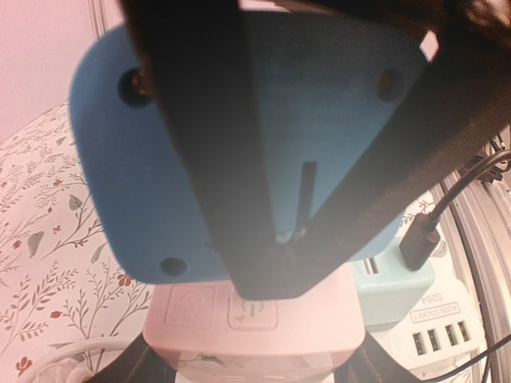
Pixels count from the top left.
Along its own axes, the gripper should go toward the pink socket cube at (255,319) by 0 cm right and 3 cm up.
